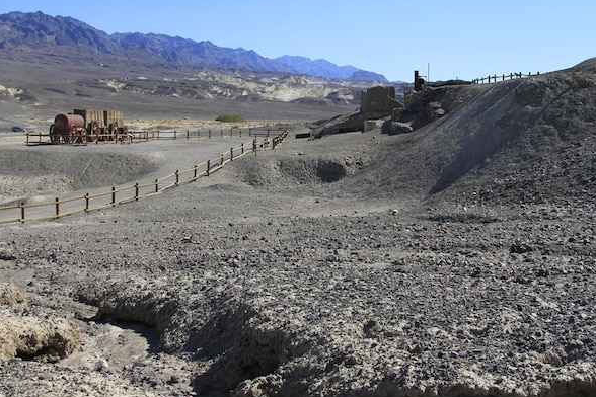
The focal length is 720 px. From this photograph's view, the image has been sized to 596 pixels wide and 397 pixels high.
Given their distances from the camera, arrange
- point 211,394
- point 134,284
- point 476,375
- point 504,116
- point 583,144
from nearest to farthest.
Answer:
point 476,375
point 211,394
point 134,284
point 583,144
point 504,116

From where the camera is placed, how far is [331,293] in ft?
36.7

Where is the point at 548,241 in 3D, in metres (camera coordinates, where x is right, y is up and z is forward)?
(5.13, -0.88, 14.79)

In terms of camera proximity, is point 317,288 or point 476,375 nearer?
point 476,375

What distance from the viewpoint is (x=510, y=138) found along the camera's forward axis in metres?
24.9

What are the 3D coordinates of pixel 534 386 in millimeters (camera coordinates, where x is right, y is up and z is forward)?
(2394, -1902, 7310)

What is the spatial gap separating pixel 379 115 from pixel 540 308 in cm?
3733

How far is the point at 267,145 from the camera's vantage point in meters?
42.0

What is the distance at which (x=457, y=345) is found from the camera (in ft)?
27.3

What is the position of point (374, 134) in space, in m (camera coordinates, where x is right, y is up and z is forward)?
(4.03, 3.39, 38.13)

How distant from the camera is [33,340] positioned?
10.1m

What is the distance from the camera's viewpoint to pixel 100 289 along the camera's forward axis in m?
13.9

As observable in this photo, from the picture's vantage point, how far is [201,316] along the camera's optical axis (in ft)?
37.0

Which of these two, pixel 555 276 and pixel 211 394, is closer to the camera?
pixel 211 394

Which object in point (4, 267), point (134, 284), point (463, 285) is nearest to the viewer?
point (463, 285)

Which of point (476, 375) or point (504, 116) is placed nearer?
point (476, 375)

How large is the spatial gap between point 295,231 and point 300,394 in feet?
34.9

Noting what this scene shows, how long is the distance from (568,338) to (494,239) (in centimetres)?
752

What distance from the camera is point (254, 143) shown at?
37482 mm

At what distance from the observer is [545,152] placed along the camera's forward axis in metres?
22.9

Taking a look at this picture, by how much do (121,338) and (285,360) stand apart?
3.81 meters

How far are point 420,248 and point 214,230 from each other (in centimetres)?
641

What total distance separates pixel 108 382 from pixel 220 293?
3617 millimetres
